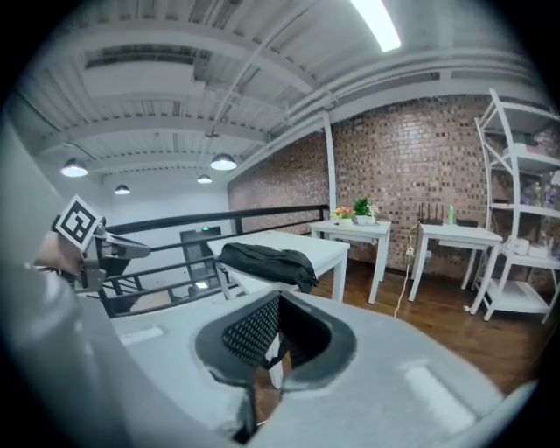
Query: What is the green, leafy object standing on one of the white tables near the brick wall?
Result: It is a potted plant.
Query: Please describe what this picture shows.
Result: The picture shows a wide-angle view, with part of a gripper in the foreground, of an indoor room with white tables, a dark fabric item on one of them, a brick wall, a black railing and white shelving.
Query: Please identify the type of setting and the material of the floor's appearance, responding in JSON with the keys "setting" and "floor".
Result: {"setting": "indoor room", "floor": "brown wood-look"}
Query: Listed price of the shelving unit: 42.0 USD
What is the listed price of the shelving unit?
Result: The listed price of the shelving unit is 42.0 USD.
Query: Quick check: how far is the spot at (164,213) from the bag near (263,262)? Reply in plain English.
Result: About 5.93 meters apart.
